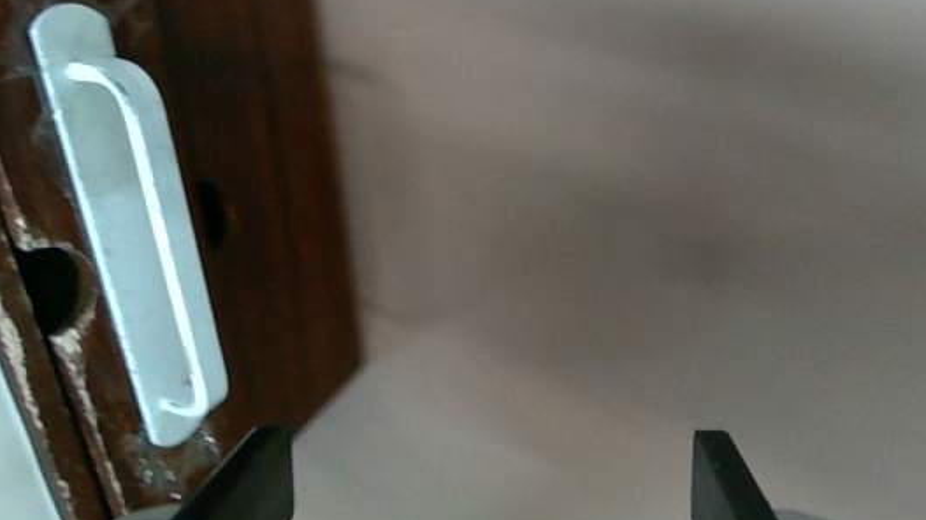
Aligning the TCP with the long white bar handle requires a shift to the left.
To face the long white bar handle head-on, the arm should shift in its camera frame up.
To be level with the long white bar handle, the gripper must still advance 5.8 in.
